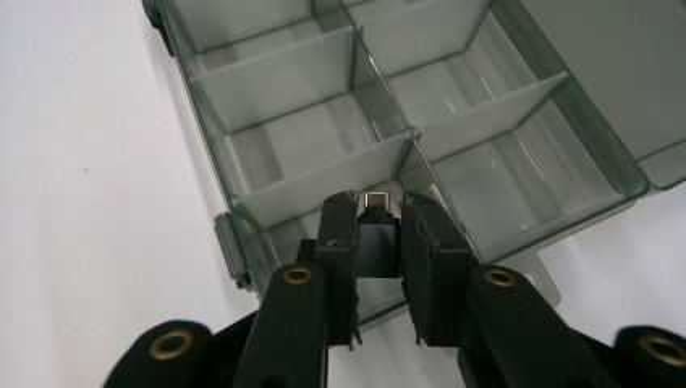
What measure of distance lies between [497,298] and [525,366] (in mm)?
15

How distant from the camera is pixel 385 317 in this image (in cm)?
8.5

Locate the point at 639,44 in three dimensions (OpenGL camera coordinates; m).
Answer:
(0.153, 0.077, -0.180)

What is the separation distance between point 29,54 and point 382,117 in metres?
0.180

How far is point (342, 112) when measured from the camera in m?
0.166

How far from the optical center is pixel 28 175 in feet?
0.509

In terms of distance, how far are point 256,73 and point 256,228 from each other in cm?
6.0

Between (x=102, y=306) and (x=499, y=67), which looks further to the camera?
(x=499, y=67)

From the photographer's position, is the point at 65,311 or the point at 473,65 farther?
the point at 473,65

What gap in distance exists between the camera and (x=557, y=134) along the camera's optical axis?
16.3 centimetres

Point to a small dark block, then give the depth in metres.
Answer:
[376,243], 0.092 metres

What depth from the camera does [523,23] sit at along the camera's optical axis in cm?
13.9

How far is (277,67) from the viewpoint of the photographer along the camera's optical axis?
133mm

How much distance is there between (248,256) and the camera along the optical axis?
0.110 m

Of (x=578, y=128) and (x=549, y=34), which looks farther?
(x=549, y=34)

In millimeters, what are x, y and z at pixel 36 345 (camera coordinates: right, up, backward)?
(-117, -58, -134)

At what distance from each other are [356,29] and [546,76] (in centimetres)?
7.8

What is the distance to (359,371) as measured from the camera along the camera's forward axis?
134 millimetres

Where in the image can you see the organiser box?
(419, 122)
